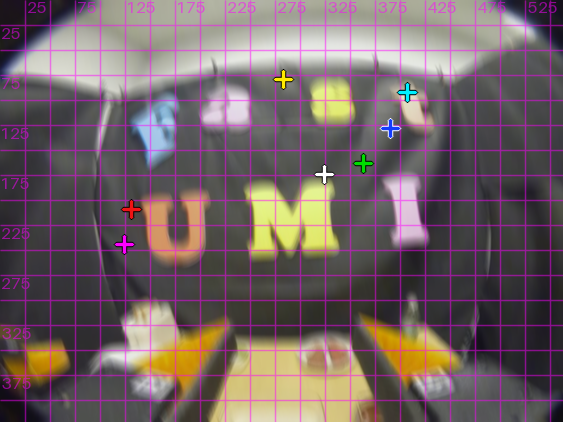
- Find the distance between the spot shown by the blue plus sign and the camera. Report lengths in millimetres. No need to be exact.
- 941 mm
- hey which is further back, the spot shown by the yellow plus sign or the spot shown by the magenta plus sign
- the spot shown by the yellow plus sign
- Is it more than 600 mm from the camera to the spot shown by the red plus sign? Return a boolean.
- true
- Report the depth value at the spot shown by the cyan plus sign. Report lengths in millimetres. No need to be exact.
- 963 mm
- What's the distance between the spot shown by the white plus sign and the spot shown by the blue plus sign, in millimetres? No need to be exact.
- 422 mm
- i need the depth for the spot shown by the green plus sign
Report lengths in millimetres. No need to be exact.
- 933 mm
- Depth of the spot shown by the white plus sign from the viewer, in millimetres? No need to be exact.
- 938 mm
